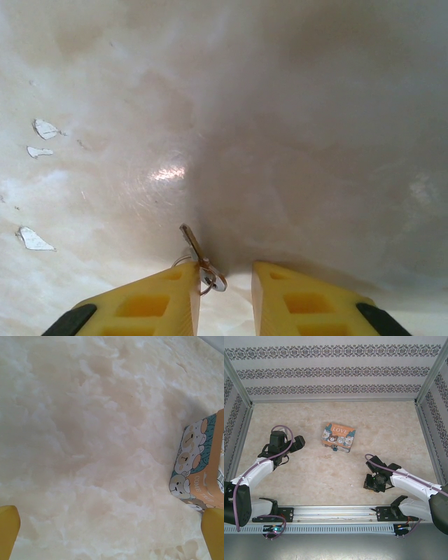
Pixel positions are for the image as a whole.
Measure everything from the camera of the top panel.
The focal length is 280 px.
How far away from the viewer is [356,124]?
0.06 metres

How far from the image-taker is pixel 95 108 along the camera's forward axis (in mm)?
77

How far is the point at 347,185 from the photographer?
0.07m

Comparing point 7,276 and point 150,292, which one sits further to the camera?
point 7,276

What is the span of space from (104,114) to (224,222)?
1.83 inches

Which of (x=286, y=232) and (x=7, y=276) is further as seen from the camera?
(x=7, y=276)

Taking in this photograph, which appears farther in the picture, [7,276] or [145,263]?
[7,276]

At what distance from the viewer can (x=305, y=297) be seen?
7.1 centimetres

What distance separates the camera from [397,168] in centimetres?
6.3

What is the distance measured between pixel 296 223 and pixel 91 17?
2.93 inches

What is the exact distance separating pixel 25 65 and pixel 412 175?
0.342 feet

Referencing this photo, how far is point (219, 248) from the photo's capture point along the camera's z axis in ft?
0.29

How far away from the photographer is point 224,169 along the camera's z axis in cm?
7.5

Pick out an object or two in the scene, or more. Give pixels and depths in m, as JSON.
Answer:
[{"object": "pale marbled table", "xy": [294, 126], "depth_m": 0.065}, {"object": "tiny thin metal key", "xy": [192, 247], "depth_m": 0.090}]

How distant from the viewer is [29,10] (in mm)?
69

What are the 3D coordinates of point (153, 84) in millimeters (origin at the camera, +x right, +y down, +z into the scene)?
(-18, -22, 69)

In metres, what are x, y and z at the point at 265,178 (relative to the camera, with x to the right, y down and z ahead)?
(0.011, 0.002, 0.073)

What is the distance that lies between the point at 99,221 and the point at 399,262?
0.10 meters
